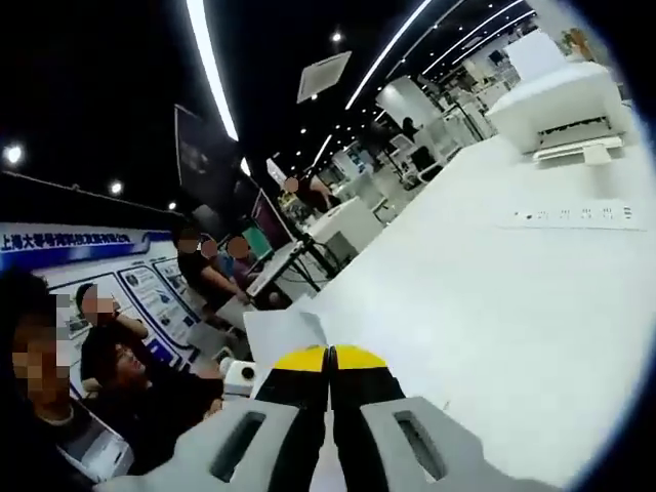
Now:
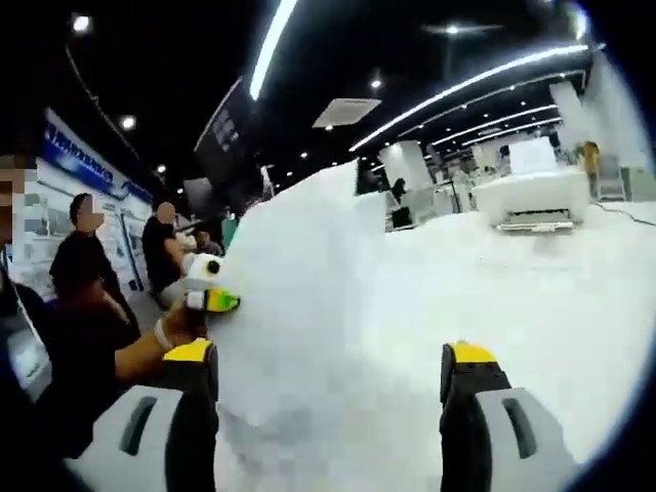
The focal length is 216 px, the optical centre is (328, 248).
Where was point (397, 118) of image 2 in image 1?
[376, 61]
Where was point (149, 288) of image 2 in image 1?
[204, 317]
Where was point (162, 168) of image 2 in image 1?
[172, 204]
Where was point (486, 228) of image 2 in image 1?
[520, 158]
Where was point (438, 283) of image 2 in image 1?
[486, 267]
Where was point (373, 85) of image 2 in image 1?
[335, 39]
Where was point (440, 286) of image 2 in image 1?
[489, 273]
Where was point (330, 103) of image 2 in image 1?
[302, 73]
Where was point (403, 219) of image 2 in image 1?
[425, 159]
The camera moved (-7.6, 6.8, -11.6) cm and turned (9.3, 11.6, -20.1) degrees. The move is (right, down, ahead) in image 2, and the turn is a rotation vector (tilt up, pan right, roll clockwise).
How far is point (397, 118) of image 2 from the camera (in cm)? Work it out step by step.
Same point in image 1: (376, 61)
Lens distortion: too large to triangulate
Estimated depth ≈ 400.1 cm
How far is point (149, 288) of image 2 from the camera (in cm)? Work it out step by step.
Same point in image 1: (204, 317)
Lens distortion: too large to triangulate
Estimated depth ≈ 189.3 cm
